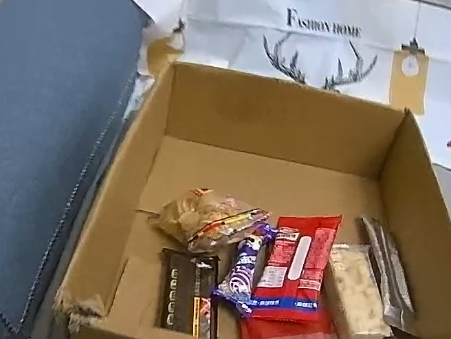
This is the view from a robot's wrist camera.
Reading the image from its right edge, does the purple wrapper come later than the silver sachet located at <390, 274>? yes
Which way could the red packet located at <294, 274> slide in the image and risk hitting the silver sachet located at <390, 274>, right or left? right
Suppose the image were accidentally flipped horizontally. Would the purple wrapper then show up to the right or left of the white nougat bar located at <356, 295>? right
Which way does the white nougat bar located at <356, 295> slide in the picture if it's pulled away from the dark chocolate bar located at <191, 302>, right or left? right
